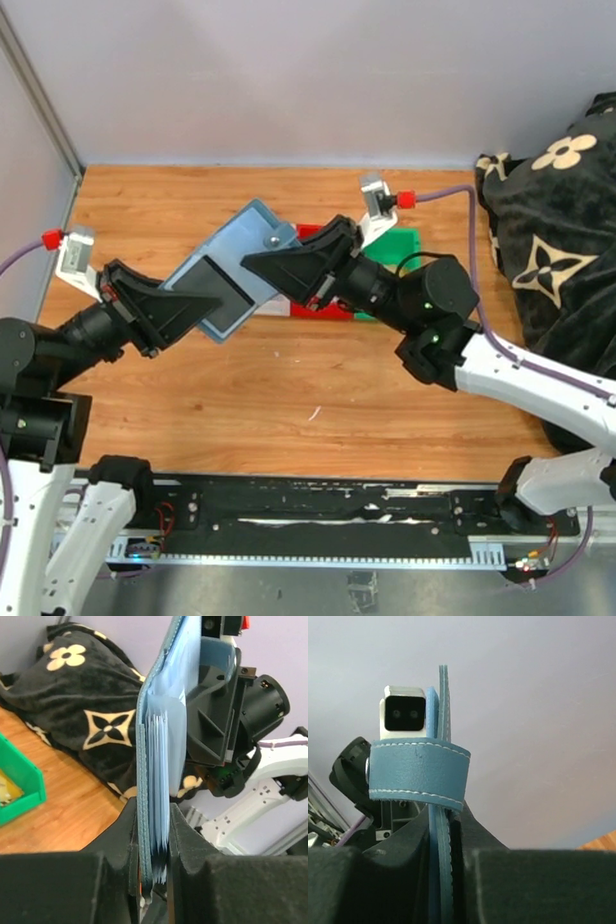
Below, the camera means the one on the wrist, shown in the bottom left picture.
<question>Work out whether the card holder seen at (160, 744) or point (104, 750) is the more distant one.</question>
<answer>Point (104, 750) is the more distant one.</answer>
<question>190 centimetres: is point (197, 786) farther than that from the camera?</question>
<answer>No</answer>
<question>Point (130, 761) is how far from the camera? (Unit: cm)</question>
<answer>Maybe 72.6 centimetres.</answer>
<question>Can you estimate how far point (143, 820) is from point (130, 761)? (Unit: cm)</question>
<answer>It comes to 62.7 centimetres.</answer>
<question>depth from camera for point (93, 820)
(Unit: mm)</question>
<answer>It's roughly 674 millimetres from the lens.</answer>
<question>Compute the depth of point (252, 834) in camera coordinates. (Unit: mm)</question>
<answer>Roughly 924 millimetres.</answer>
